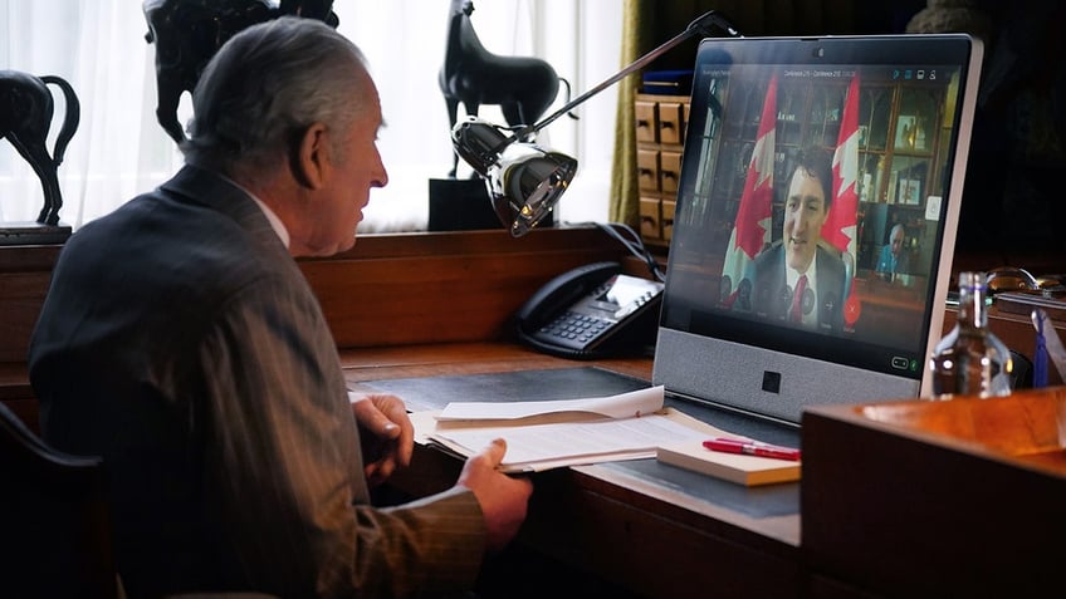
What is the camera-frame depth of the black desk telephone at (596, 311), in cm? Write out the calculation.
Opposite edges: (514, 315), (659, 314)
True span across the view ~ 24.4 cm
Span in the image = sqrt((659 - 514)**2 + (315 - 314)**2) = 145 px
Focal length ~ 1340 px
Depth = focal length * true span / span in the image = 1340 * 24.4 / 145 = 225.5 cm
